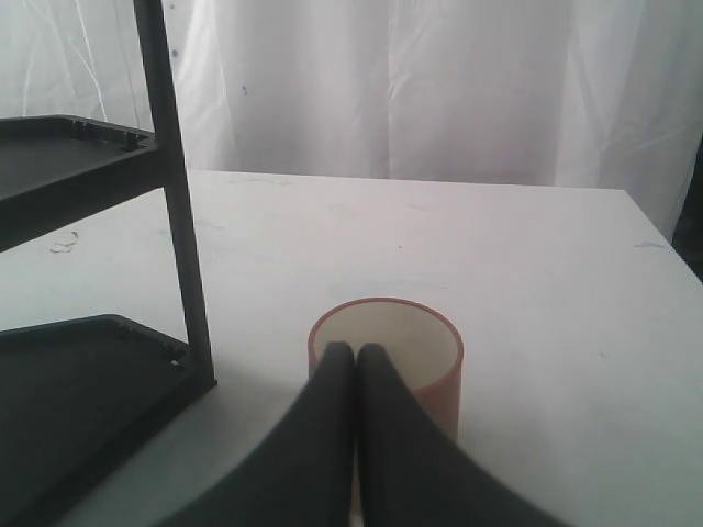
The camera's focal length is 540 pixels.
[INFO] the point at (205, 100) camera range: 823 mm
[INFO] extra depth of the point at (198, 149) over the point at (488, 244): 249 mm
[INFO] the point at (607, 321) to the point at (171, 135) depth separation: 183 mm
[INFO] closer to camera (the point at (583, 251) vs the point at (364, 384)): the point at (364, 384)
